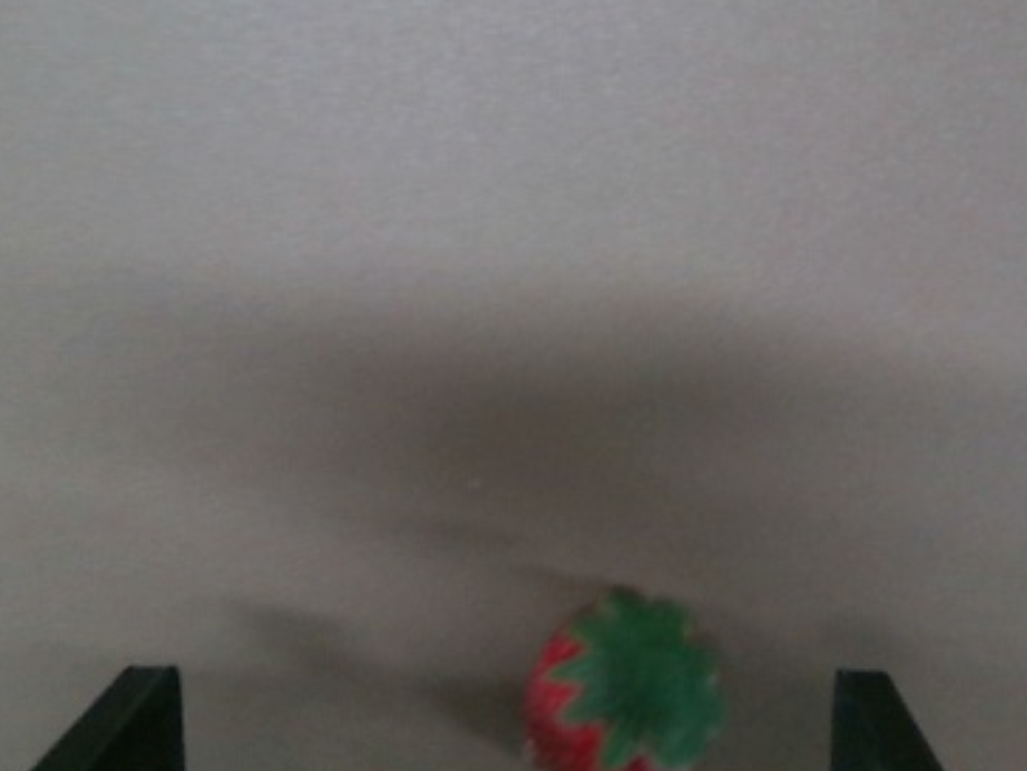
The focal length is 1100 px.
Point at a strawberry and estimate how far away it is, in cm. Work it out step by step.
Pixel: (622, 698)
Edges: (537, 666), (720, 726)
Apparent size = √((720 - 537)² + (726 - 666)²) = 193 px
Real size ≈ 3.1 cm
Depth = focal length · real size / apparent size = 1100 · 3.1 / 193 = 17.7 cm
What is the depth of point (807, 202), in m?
0.186
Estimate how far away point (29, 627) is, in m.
0.185
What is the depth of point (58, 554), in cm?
18.4
